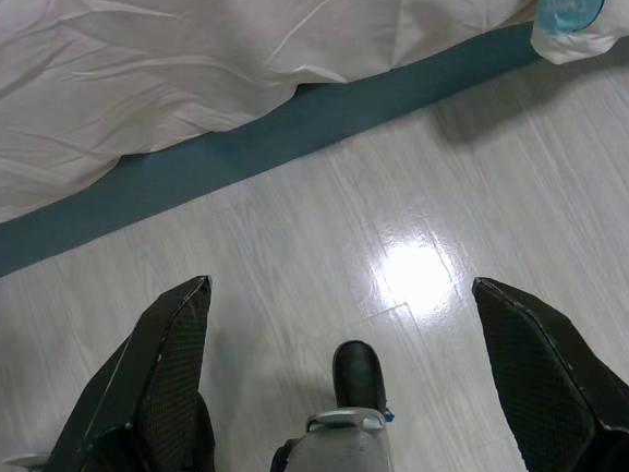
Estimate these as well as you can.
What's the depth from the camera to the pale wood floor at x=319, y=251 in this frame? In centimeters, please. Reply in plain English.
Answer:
Depth: 68.7 centimeters.
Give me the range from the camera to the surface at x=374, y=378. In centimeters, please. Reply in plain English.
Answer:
Looks like 61.8 centimeters.
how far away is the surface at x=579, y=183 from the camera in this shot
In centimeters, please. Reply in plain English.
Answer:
The depth is 68.2 centimeters.
